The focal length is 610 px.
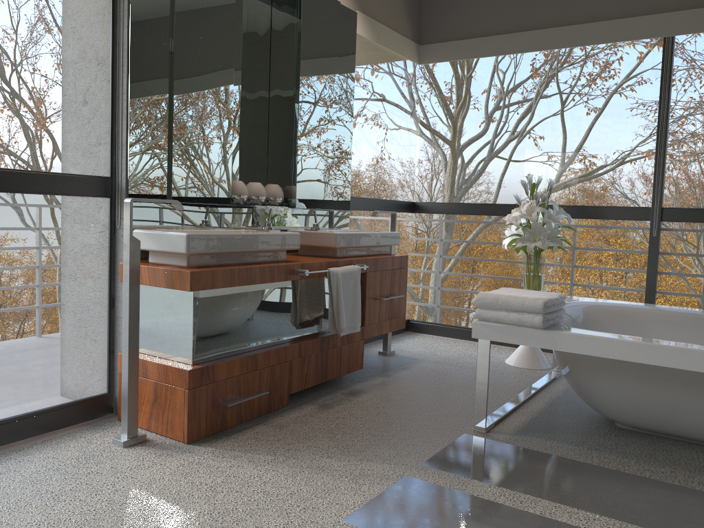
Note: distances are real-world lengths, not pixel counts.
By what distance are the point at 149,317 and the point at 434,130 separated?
563 inches

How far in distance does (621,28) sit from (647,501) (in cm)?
318

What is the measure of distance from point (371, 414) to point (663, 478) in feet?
4.12

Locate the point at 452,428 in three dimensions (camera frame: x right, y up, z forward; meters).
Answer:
(0.46, -0.78, 2.78)

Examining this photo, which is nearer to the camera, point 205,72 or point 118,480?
point 118,480

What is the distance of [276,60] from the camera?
3707 millimetres

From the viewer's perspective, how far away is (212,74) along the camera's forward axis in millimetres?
3040

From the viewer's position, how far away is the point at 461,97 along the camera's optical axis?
17059 mm

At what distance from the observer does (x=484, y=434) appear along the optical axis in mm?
2725

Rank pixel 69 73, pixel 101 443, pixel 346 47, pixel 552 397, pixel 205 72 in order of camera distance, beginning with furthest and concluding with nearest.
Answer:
pixel 69 73 → pixel 346 47 → pixel 552 397 → pixel 205 72 → pixel 101 443

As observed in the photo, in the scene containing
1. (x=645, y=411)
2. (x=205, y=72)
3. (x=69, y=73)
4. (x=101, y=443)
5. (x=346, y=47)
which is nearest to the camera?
(x=101, y=443)

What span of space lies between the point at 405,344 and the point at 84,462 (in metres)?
2.70

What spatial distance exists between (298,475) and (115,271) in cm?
126

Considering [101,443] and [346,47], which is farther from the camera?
[346,47]

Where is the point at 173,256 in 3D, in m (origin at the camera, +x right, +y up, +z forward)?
(-0.76, 0.01, 2.60)

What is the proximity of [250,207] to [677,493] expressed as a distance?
2.37 meters

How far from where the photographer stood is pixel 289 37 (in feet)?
12.0

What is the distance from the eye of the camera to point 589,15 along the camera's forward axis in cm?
420

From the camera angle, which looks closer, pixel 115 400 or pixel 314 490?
pixel 314 490

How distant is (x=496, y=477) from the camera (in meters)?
2.27

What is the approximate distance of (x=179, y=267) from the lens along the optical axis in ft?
8.45

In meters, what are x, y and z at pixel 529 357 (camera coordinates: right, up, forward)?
(1.16, -0.66, 4.00)

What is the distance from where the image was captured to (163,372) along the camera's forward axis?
2.53 metres
